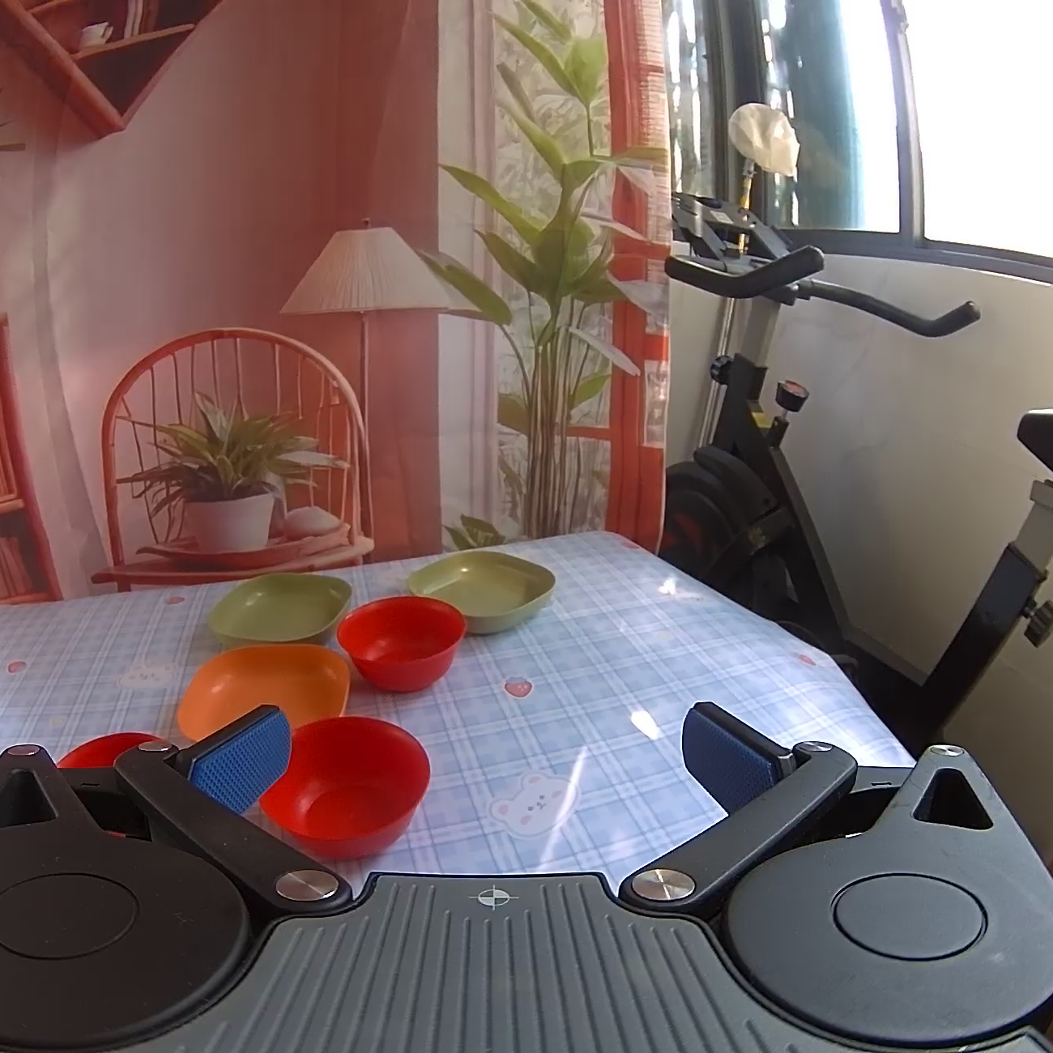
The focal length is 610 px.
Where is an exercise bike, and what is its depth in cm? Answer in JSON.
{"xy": [737, 524], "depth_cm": 98.9}
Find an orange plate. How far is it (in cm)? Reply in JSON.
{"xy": [300, 678], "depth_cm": 53.6}
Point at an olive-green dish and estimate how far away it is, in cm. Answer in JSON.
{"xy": [273, 608], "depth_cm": 65.9}
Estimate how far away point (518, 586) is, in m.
0.70
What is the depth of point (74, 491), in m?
0.77
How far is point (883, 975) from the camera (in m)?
0.04
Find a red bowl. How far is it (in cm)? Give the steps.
Pixel: (399, 641)
Endpoints: (339, 643), (458, 643)
Size in the image = 458 − 339 = 119 px
Actual size ≈ 10.9 cm
Distance from the camera = focal length × actual size ÷ size in the image = 610 × 10.9 ÷ 119 = 55.9 cm
